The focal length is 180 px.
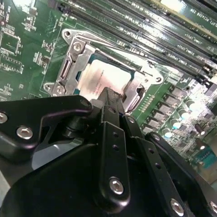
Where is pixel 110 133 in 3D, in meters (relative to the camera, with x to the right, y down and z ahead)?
(0.001, 0.013, 0.094)

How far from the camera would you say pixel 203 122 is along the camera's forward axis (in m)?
0.208

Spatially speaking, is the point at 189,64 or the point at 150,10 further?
the point at 189,64

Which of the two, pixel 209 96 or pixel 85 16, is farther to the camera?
pixel 209 96

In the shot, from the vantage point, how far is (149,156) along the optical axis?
9.3 cm

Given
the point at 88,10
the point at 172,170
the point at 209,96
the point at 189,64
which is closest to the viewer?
the point at 172,170

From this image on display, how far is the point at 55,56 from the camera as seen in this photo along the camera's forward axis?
0.542 feet

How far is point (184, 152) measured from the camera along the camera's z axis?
0.762 ft

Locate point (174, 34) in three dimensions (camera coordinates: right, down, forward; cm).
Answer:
(5.7, -6.3, 15.6)

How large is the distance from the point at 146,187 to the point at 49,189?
43mm

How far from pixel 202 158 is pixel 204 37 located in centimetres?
14.9

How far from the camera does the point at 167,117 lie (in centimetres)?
20.4

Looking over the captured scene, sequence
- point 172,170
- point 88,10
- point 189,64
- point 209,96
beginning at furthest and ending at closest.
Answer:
point 209,96 > point 189,64 > point 88,10 > point 172,170

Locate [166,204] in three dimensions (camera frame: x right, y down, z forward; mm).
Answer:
(21, 36, 68)

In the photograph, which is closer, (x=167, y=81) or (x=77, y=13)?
(x=77, y=13)

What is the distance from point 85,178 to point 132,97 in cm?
11.6

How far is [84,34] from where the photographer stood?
0.155 metres

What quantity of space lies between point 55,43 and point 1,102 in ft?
0.325

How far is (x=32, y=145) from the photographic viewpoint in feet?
0.225

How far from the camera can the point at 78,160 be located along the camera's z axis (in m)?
0.077

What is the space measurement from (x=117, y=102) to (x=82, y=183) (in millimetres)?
93

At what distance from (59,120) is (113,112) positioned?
0.044 m

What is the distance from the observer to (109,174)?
6.8cm
